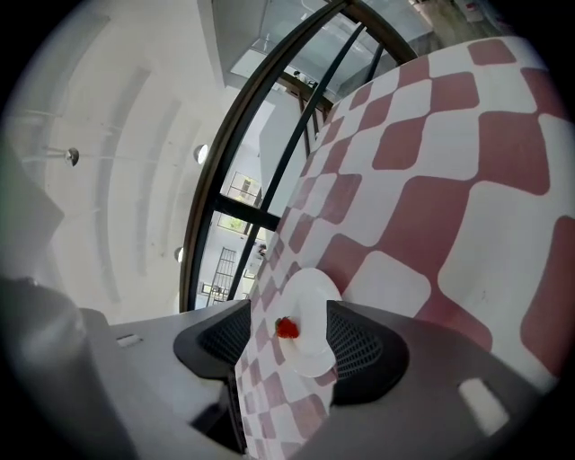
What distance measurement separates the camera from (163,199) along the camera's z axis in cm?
319.5

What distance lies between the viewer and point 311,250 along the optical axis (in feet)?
0.75

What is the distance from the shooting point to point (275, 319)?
10.11 inches

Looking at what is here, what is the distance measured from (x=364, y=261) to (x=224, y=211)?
1.438ft

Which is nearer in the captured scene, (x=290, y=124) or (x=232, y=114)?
(x=232, y=114)

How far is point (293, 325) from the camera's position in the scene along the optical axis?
0.19 m

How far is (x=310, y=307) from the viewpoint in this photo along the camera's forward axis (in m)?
0.18

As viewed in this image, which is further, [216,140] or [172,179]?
[172,179]

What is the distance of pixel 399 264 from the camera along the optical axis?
0.10 metres

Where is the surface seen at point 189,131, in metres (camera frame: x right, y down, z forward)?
(-2.884, -2.943, 2.886)

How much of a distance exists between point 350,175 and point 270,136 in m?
1.89

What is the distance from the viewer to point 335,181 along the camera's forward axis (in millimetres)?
224

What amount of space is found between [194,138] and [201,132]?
34.5cm

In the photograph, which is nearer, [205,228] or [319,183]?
[319,183]

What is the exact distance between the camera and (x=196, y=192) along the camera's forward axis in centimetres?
38.2

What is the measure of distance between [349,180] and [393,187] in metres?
0.08

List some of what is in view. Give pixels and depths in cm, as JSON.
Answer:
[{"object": "plate", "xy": [313, 314], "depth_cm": 17.1}]

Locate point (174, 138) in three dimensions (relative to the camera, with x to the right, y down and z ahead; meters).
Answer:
(-3.012, -2.493, 2.544)
